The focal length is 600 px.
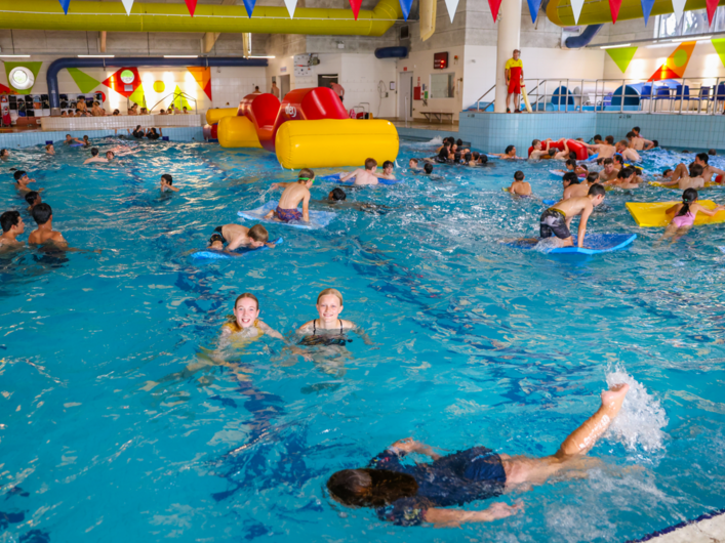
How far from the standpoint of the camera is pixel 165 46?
23.0 meters

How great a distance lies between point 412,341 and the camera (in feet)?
14.1

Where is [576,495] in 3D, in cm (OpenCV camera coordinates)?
(93, 97, 264)

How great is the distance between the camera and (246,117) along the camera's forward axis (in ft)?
51.9

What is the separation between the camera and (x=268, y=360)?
389 centimetres

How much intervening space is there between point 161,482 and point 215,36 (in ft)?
74.3

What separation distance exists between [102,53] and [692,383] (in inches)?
923

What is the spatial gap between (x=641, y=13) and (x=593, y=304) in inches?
493

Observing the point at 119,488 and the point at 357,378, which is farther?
the point at 357,378

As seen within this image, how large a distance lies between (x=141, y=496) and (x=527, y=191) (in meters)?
7.93

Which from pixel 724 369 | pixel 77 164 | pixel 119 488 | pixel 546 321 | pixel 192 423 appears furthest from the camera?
pixel 77 164

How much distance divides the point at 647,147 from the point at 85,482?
13.8 m

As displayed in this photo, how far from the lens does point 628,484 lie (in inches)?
107

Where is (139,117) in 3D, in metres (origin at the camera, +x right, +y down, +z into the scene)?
(-7.55, -5.23, 19.82)

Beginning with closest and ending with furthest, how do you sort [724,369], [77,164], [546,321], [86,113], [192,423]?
1. [192,423]
2. [724,369]
3. [546,321]
4. [77,164]
5. [86,113]

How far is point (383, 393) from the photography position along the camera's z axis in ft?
11.7

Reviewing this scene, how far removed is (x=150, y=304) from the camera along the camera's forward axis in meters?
4.96

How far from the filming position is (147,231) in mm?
7496

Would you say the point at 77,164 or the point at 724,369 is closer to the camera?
the point at 724,369

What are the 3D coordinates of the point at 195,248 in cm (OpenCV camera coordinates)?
(-188, -26, 660)

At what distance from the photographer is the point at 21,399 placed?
345 centimetres

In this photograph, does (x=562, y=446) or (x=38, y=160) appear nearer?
(x=562, y=446)

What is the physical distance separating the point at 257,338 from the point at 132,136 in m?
16.6
